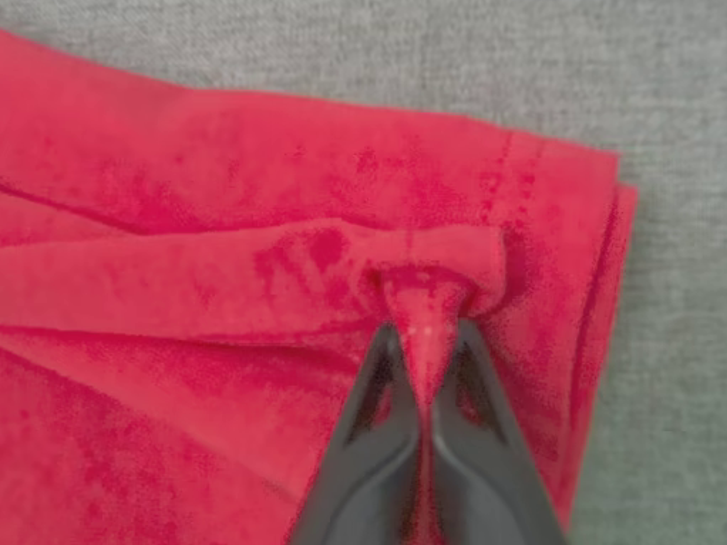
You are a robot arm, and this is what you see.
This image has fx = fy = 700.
Input: Measure how far point [643, 189] and point [59, 29] are from each other.
(A) 1.8 in (B) 4.9 in (C) 1.1 in (D) 3.0 in
Output: B
Input: distance from camera to point [646, 40]?
(A) 9.2 in (B) 4.6 in
Output: B
Input: So how far away from us is point [30, 16] in this picture?
(A) 1.6 in (B) 3.2 in (C) 6.2 in
Output: C
Input: Checking: how far is point [541, 248] from my camera right now?
(A) 4.1 in (B) 8.7 in
Output: A
Input: Determine the distance from point [20, 353] to point [541, 248].
(A) 1.9 in (B) 3.8 in
Output: B
